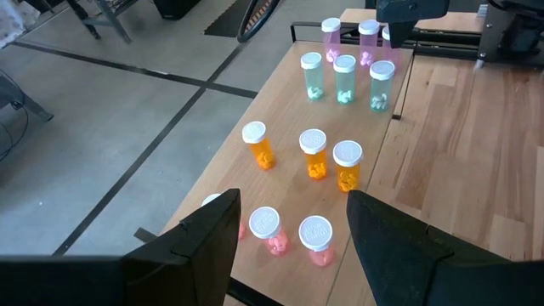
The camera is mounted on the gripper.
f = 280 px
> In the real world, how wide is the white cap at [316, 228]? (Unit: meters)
0.026 meters
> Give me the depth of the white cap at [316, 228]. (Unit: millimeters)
221 millimeters
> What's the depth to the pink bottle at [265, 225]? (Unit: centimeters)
23.2 centimeters
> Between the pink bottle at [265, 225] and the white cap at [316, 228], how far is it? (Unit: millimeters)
43 millimeters
